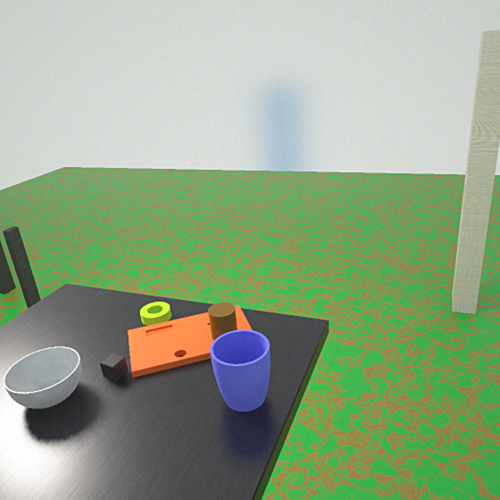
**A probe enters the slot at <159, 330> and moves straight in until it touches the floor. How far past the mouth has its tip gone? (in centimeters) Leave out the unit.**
0.4

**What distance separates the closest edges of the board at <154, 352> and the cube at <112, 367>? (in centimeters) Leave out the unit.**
0.6

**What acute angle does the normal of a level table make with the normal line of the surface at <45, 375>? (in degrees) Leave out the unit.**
47

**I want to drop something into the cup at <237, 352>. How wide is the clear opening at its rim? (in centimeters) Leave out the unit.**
7.6

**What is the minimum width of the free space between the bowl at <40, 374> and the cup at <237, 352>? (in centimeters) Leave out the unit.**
21.3

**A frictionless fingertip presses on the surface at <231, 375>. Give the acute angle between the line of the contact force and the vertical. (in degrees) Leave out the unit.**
88

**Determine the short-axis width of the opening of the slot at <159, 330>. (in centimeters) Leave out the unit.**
2.1

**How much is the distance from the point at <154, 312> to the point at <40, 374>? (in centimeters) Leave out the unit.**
24.2

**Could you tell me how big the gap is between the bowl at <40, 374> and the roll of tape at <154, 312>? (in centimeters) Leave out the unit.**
16.2

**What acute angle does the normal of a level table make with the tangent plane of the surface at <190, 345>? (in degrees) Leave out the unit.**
90

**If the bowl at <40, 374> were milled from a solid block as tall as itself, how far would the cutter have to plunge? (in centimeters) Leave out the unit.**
4.8

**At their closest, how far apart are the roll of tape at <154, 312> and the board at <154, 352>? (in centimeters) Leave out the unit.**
1.2

